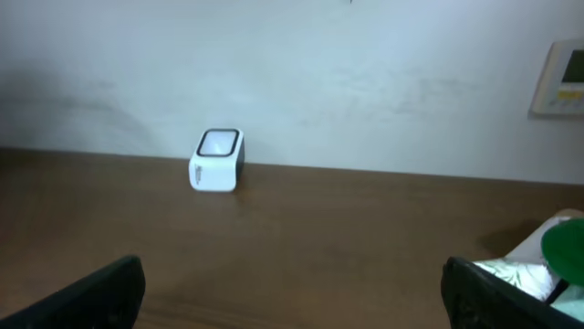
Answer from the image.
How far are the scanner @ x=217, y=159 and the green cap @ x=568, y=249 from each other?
Roughly 19.8 inches in a straight line.
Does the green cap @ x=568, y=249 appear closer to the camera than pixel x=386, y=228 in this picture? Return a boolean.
true
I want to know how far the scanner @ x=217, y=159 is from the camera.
I'd say 21.7 inches.
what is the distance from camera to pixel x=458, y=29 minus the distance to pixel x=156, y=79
My estimate is -5.2 inches.
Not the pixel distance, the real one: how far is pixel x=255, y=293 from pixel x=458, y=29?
Just about 21.3 inches.
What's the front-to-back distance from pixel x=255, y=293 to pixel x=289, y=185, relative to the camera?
By about 9.4 inches.
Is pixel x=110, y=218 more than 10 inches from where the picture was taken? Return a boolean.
true
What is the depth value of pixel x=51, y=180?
Looks like 24.3 inches.
